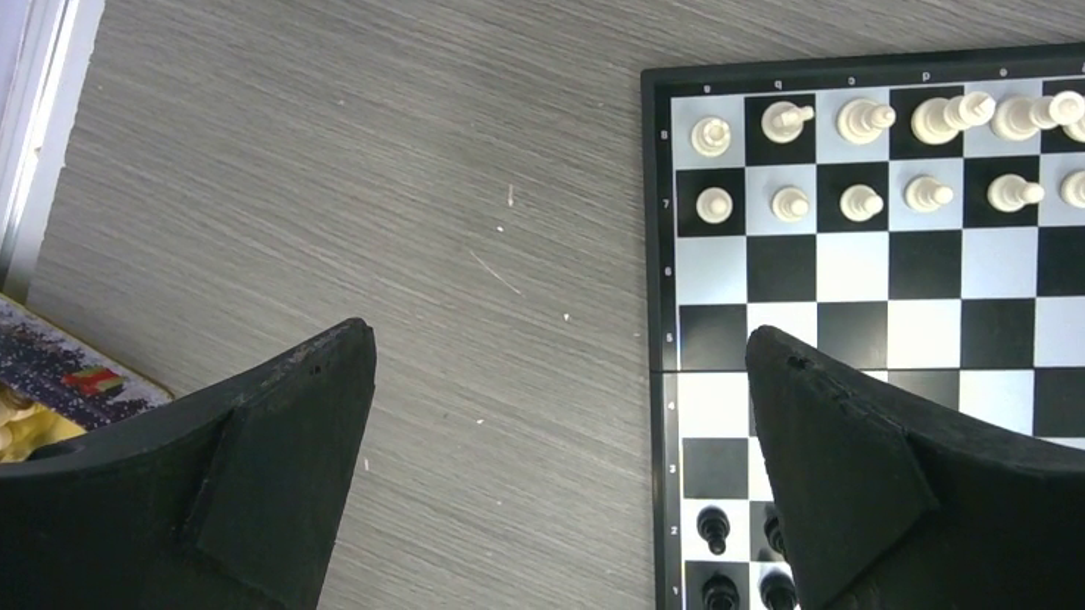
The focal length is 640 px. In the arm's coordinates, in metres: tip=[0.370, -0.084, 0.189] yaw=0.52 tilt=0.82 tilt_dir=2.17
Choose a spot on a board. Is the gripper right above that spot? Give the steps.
Board: at (1013, 314)
Going straight down, the gripper lands at: (593, 277)
Gap right in the image ≈ 0.189 m
Gap up in the image ≈ -0.014 m
Image right, in the arm's axes = (cos(yaw), sin(yaw)) = (cos(0.52), sin(0.52)) = (0.868, 0.497)
Image up, in the arm's axes = (-sin(yaw), cos(yaw)) = (-0.497, 0.868)
Move = gap right × image right + gap up × image up = 0.189 × (0.868, 0.497) + (-0.014) × (-0.497, 0.868) = (0.171, 0.082) m
Target = tip + move = (0.370, -0.084) + (0.171, 0.082) = (0.541, -0.002) m
Distance to move = √(0.171² + 0.082²) = 0.190 m
Lined up (within 0.02 m)? 0.190 ≥ 0.02, so no
